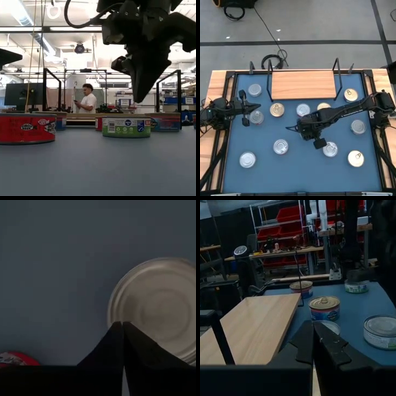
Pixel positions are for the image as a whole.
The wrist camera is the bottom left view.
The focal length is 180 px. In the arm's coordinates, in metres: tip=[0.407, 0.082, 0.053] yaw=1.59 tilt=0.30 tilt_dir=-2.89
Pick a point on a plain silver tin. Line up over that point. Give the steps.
Plain silver tin: pixel (167, 306)
Spot straight below the gripper: (120, 319)
Gap right in the image ≈ 0.036 m
Gap up in the image ≈ 0.010 m
Image right, in the arm's axes = (cos(yaw), sin(yaw)) = (cos(1.59), sin(1.59)) = (-0.019, 1.000)
Image up, in the arm's axes = (-sin(yaw), cos(yaw)) = (-1.000, -0.019)
Move = gap right * image right + gap up * image up = 0.036 * (-0.019, 1.000) + 0.010 * (-1.000, -0.019) = (-0.011, 0.036) m
New position = tip + move = (0.407, 0.082) + (-0.011, 0.036) = (0.396, 0.118) m
Length of the move = sqrt((-0.011)^2 + 0.036^2) = 0.038 m
Lined up before the move (within 0.02 m)? 0.038 >= 0.02, so no
